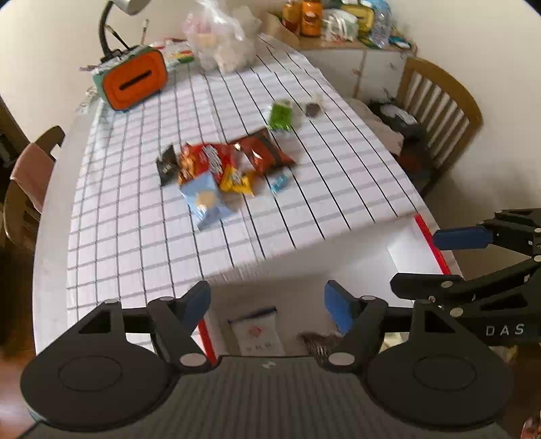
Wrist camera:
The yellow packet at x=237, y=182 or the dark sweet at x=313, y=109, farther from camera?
dark sweet
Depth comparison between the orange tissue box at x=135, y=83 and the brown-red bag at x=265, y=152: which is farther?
orange tissue box
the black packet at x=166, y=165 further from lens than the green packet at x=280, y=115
No.
